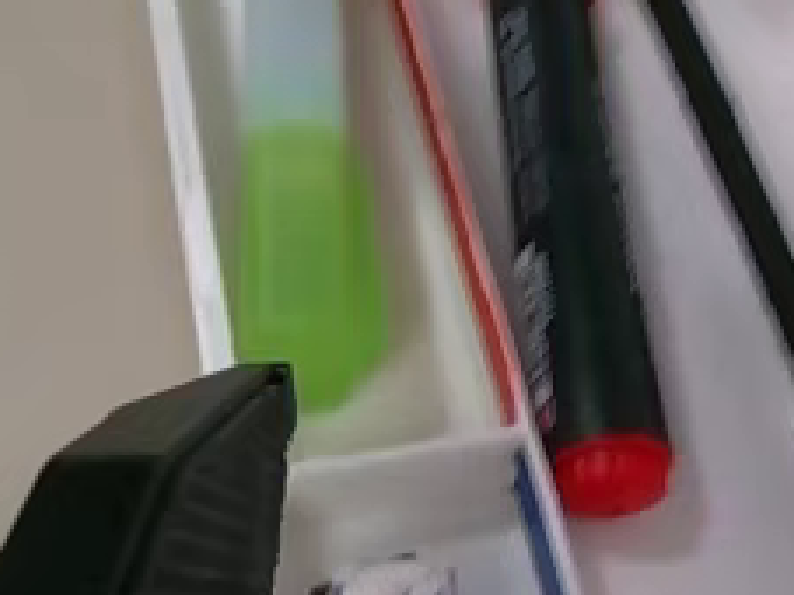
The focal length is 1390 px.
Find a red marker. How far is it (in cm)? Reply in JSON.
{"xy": [578, 187], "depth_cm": 21.1}
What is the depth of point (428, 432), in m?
0.203
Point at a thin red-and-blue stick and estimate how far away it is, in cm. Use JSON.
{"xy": [442, 145], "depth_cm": 21.4}
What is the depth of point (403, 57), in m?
0.232
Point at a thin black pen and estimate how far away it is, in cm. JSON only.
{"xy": [771, 288], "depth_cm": 21.7}
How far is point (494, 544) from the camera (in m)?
0.192
